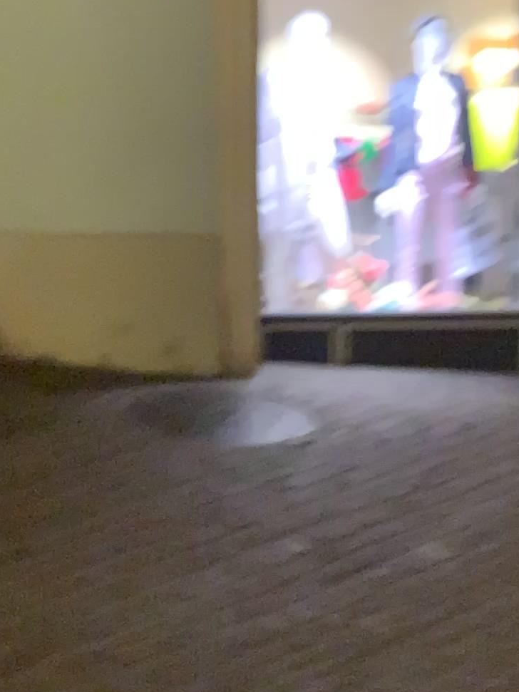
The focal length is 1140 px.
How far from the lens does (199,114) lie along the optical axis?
4.93 meters

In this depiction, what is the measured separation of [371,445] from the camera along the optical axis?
13.8 ft

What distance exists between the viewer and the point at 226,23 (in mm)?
4847

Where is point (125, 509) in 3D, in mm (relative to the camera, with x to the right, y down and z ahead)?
(-402, 492, 3450)

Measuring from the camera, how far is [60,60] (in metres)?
4.85

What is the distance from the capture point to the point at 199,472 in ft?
12.5

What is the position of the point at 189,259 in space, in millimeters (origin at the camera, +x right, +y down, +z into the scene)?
(-304, -379, 5002)

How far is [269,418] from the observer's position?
4.50 m

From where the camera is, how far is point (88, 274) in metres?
4.96

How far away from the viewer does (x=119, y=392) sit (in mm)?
4746

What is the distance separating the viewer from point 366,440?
14.0 feet
